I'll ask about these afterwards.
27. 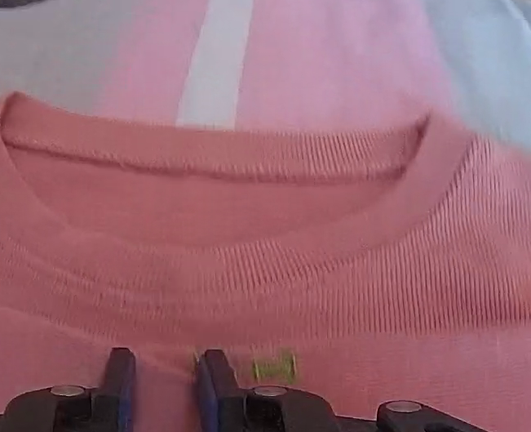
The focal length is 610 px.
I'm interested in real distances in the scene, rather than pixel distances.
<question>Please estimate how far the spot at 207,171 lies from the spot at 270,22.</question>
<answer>Around 4.6 in.</answer>
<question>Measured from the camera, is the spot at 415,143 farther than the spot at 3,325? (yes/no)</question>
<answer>Yes.</answer>
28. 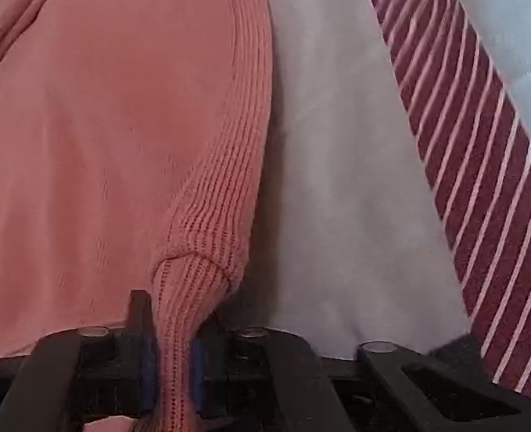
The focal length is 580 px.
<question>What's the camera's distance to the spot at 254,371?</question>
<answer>Around 3.7 in.</answer>
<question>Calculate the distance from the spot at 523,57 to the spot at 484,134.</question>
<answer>Around 0.8 in.</answer>
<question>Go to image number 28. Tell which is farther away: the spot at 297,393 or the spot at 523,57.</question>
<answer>The spot at 523,57.</answer>
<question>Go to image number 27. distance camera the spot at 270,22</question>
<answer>Around 11.7 in.</answer>
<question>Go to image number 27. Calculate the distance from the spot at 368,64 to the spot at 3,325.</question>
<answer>Around 7.5 in.</answer>
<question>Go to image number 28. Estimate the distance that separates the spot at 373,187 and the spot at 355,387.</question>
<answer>Around 2.6 in.</answer>
